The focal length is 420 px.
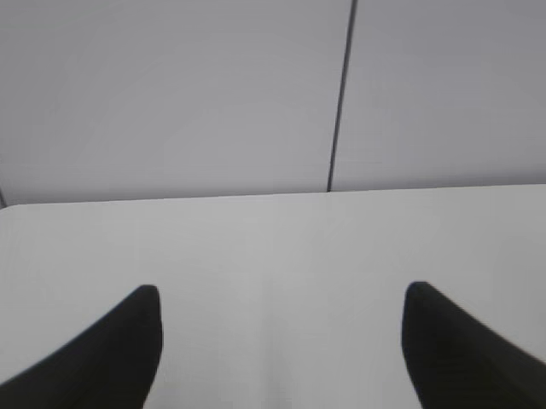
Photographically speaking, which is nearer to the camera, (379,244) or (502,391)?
(502,391)

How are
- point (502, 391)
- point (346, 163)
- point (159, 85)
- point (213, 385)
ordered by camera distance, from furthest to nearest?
point (346, 163) > point (159, 85) > point (213, 385) > point (502, 391)

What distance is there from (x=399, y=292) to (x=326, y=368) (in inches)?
4.07

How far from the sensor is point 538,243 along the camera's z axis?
16.77 inches

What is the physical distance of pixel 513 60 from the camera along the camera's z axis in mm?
487

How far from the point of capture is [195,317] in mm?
362

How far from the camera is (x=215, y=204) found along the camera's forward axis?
0.495 metres

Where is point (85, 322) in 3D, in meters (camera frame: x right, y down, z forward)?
(-0.160, 0.113, 0.362)

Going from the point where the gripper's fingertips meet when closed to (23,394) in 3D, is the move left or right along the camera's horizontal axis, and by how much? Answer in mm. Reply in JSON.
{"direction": "left", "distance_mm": 44}

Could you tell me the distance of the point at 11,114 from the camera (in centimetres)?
47.1

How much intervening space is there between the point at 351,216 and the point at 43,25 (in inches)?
14.67

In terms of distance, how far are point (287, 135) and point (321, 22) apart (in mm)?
135

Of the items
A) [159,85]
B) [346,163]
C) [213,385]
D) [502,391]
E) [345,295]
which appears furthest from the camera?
[346,163]

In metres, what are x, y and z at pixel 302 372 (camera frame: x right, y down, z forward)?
(0.022, 0.137, 0.318)

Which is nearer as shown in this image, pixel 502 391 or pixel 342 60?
pixel 502 391

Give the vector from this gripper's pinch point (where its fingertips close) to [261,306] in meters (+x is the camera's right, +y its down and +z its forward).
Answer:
(-0.013, 0.067, 0.250)

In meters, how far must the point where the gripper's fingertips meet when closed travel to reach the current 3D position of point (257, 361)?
0.229

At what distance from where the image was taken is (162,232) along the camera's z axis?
456 mm

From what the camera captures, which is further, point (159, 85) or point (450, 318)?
point (159, 85)

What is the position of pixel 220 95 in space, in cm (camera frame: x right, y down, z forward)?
(-6.0, -10.9, 47.9)

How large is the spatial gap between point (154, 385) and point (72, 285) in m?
0.143

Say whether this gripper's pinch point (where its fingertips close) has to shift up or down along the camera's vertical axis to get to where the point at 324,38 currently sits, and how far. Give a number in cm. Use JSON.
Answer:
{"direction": "up", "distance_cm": 19.9}

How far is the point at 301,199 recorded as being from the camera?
49.8cm

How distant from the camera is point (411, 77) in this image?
48.7 cm

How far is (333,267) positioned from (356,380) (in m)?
0.115

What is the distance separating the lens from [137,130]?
0.497 metres

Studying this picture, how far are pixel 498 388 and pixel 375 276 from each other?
1.087ft
